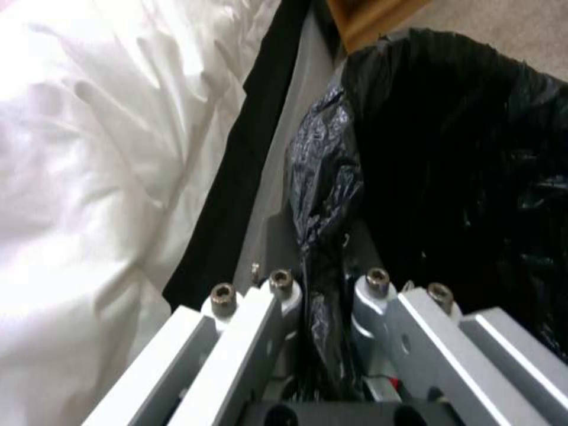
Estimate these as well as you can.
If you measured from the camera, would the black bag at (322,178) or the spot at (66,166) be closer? The black bag at (322,178)
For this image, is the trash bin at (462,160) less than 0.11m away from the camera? Nope
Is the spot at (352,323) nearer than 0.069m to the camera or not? Nope
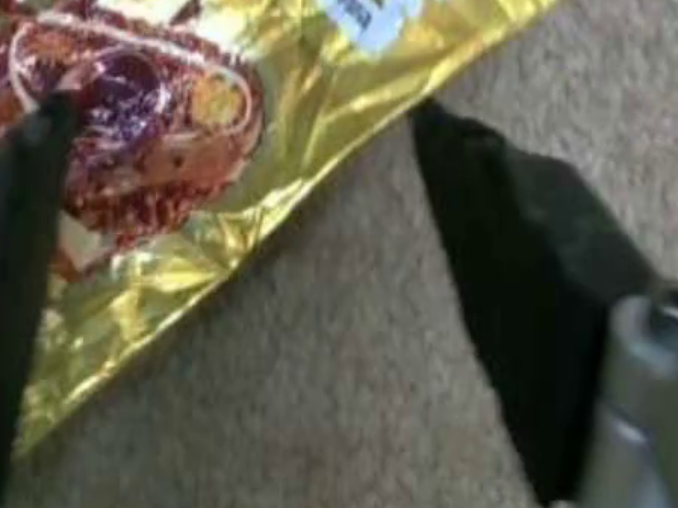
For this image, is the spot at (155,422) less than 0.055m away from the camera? Nope
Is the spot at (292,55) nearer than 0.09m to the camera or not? Nope
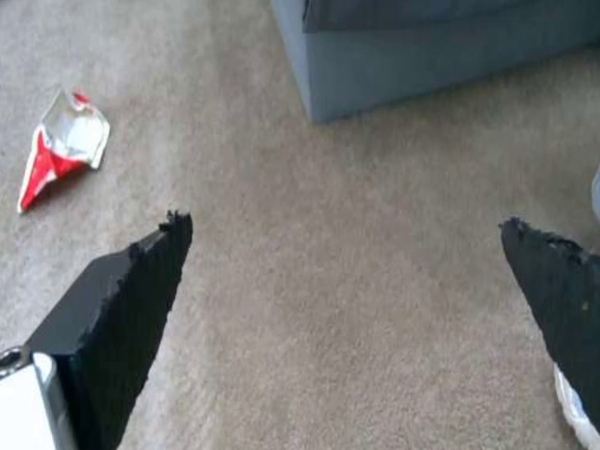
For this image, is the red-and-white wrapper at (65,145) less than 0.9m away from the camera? Yep
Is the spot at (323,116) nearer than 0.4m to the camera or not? Nope
